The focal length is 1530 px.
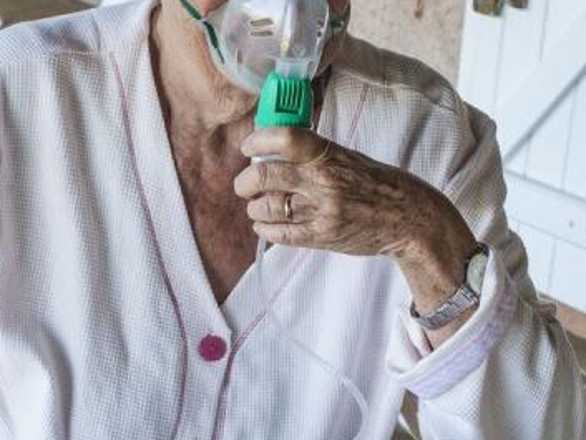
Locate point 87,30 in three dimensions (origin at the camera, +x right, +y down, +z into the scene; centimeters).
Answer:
(-19, -17, 141)

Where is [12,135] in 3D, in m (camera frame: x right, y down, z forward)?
(-0.25, -0.07, 1.35)

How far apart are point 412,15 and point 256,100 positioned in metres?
2.18

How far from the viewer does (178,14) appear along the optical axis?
4.50 ft

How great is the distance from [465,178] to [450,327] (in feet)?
0.73

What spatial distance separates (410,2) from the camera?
3.52m

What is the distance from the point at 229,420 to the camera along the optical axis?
1.39m

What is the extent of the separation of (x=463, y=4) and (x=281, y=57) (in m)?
2.12

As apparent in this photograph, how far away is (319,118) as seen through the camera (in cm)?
143

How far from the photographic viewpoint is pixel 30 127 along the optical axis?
1.35 m

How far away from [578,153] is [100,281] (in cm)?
190

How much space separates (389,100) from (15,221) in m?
0.37

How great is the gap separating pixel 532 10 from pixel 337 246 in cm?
196

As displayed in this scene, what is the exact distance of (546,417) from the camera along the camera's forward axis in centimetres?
129

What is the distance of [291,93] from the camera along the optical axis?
126 centimetres

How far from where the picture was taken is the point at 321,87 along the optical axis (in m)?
1.44

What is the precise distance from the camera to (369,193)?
122 cm

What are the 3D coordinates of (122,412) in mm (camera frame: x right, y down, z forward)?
(-153, 172, 1358)
